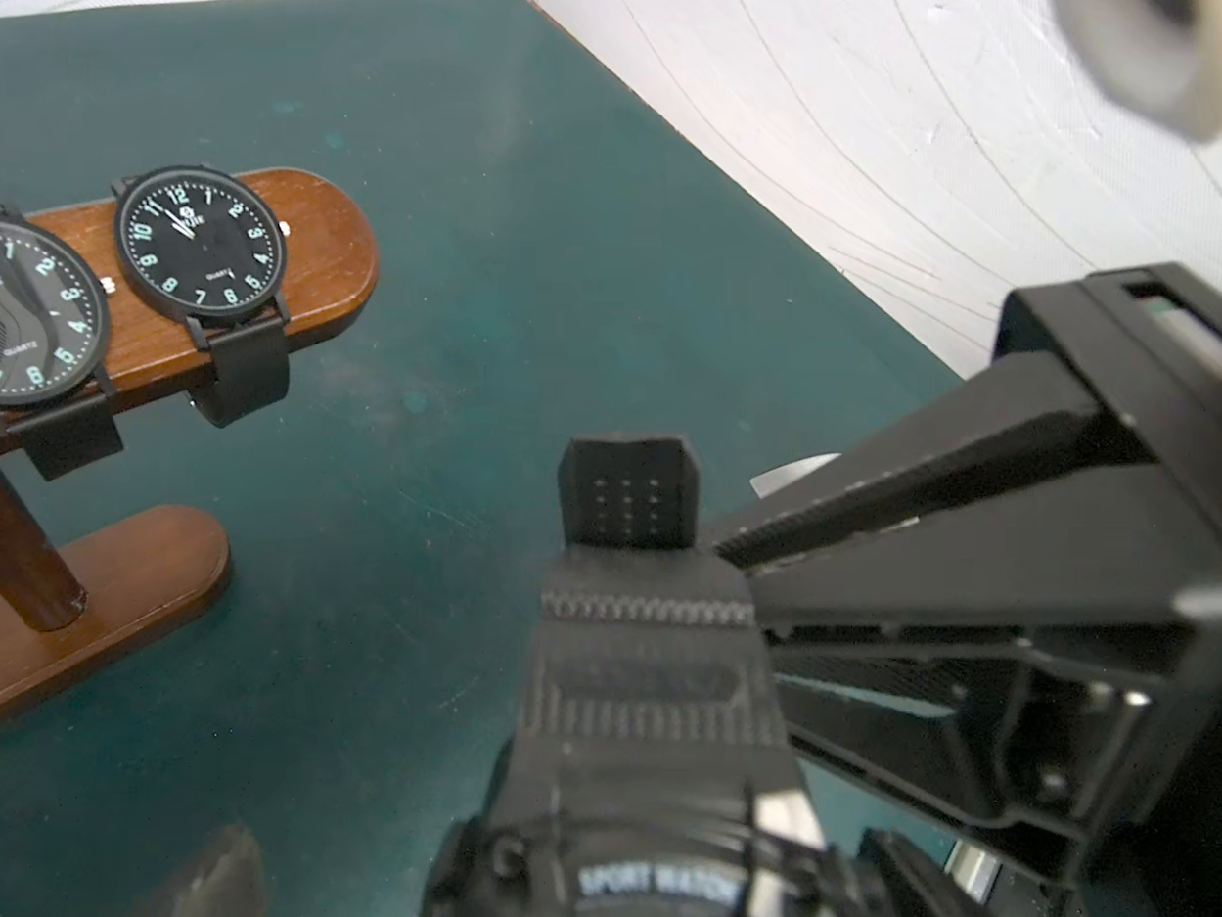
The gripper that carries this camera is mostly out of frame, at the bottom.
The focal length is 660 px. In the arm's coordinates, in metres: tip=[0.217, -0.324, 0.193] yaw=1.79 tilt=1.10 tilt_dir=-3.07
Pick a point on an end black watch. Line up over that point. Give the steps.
End black watch: at (199, 236)
Going straight down, the gripper lands at: (556, 870)
Gap right in the image ≈ -0.090 m
Gap up in the image ≈ 0.136 m
Image right, in the arm's axes = (cos(yaw), sin(yaw)) = (cos(1.79), sin(1.79)) = (-0.217, 0.976)
Image up, in the arm's axes = (-sin(yaw), cos(yaw)) = (-0.976, -0.217)
Move = gap right × image right + gap up × image up = -0.090 × (-0.217, 0.976) + 0.136 × (-0.976, -0.217) = (-0.113, -0.117) m
Target = tip + move = (0.217, -0.324) + (-0.113, -0.117) = (0.104, -0.441) m
Length of the move = √((-0.113)² + (-0.117)²) = 0.163 m
Already lined up (within 0.02 m)? 0.163 ≥ 0.02, so no
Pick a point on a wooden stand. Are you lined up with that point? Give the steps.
Wooden stand: at (3, 644)
Going straight down, the gripper lands at: (556, 870)
Gap right in the image ≈ -0.159 m
Gap up in the image ≈ 0.082 m
Image right, in the arm's axes = (cos(yaw), sin(yaw)) = (cos(1.79), sin(1.79)) = (-0.217, 0.976)
Image up, in the arm's axes = (-sin(yaw), cos(yaw)) = (-0.976, -0.217)
Move = gap right × image right + gap up × image up = -0.159 × (-0.217, 0.976) + 0.082 × (-0.976, -0.217) = (-0.046, -0.173) m
Target = tip + move = (0.217, -0.324) + (-0.046, -0.173) = (0.171, -0.497) m
Length of the move = √((-0.046)² + (-0.173)²) = 0.179 m
Lined up (within 0.02 m)? 0.179 ≥ 0.02, so no
